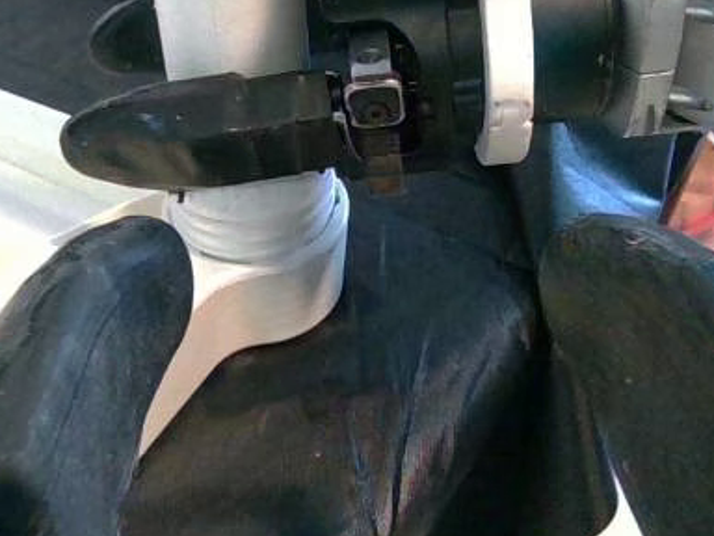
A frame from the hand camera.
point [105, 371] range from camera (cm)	7.2
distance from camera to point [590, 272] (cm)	9.5
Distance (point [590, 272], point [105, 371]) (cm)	5.8
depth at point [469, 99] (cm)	17.2
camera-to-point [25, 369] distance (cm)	6.4
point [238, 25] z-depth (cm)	17.2
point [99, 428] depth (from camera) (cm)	7.0
